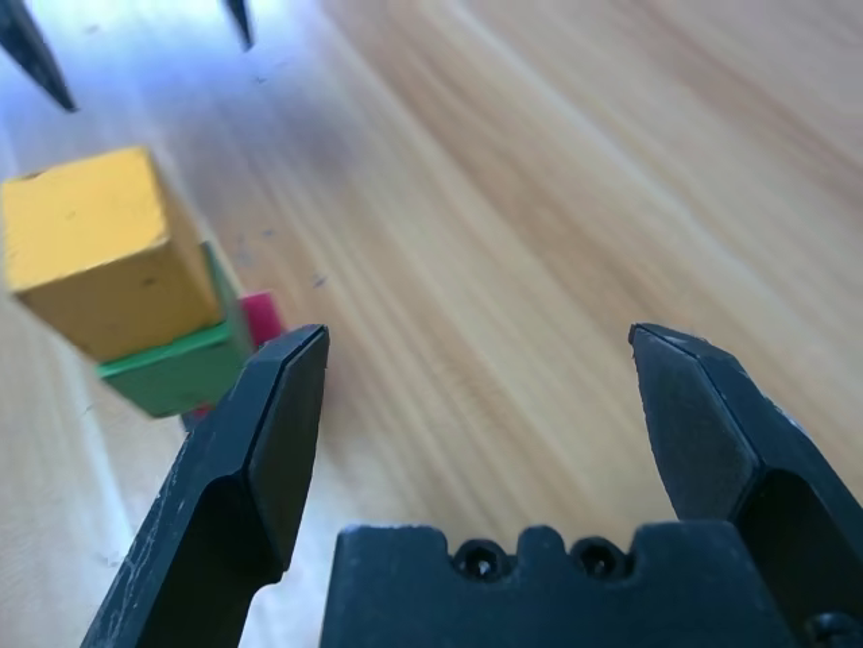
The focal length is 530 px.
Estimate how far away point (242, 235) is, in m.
0.283
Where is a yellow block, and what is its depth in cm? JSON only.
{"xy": [105, 262], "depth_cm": 13.1}
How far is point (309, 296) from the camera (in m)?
0.264
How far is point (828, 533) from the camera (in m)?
0.068
